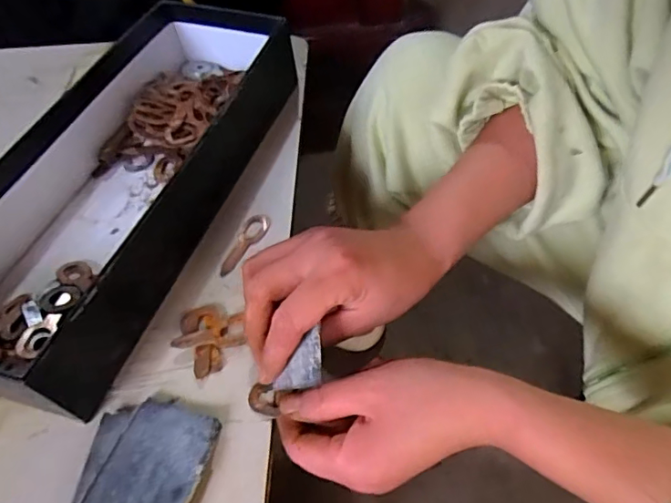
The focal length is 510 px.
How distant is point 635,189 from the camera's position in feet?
0.989

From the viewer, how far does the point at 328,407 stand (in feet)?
0.956

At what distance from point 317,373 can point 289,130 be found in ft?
0.784

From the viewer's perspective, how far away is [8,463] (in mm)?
317

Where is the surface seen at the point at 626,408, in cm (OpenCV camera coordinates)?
(22.5, 12.1, 37.2)

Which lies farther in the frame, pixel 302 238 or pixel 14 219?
pixel 14 219

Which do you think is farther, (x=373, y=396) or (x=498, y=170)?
(x=498, y=170)

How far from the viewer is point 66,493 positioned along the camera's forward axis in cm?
29.9

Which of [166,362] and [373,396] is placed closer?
[373,396]

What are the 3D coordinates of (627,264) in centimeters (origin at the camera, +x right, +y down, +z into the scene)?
(20.0, 0.9, 32.8)

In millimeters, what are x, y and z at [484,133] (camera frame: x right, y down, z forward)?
(116, -91, 382)

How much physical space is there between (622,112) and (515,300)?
0.520 meters

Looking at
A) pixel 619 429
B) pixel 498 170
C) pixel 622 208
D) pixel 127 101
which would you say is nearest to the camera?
pixel 619 429

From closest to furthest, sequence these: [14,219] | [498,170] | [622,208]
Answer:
[622,208], [498,170], [14,219]

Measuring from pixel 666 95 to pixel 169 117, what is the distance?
36.7 cm

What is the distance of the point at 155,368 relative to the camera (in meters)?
0.343

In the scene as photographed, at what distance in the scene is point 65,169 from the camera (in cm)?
42.5

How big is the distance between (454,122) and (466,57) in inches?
1.94

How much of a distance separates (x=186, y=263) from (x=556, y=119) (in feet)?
0.907

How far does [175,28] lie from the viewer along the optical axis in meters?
0.511

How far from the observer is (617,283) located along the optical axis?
34.7 centimetres

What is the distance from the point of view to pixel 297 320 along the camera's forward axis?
29.6 cm

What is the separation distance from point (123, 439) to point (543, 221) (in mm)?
329
